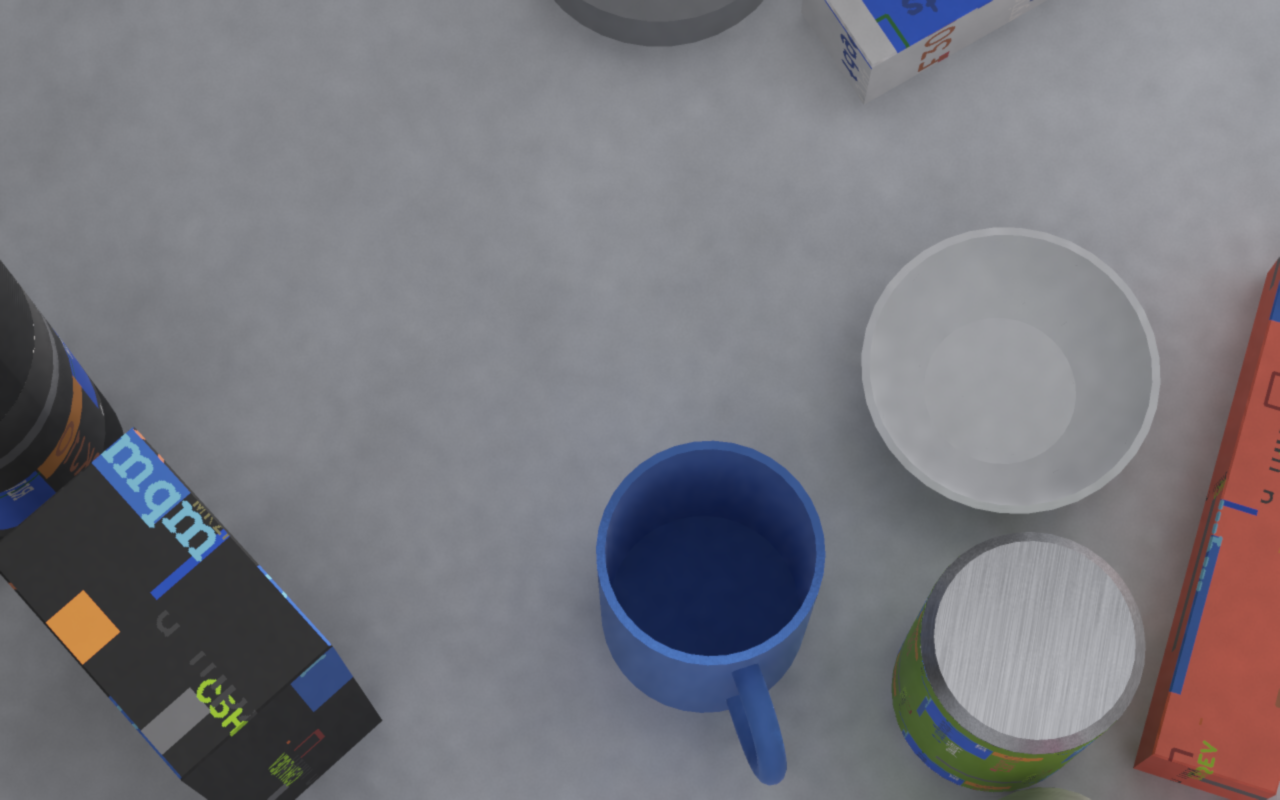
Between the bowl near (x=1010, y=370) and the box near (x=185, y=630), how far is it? around 13.6 inches
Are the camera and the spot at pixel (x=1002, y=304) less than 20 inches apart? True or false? false
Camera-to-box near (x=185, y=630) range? around 30.7 inches
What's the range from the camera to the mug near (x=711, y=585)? around 36.9 inches
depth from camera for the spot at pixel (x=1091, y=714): around 32.1 inches
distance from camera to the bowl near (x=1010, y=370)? around 37.7 inches
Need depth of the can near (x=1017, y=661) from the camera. around 32.3 inches
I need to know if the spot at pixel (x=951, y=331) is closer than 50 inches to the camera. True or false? true
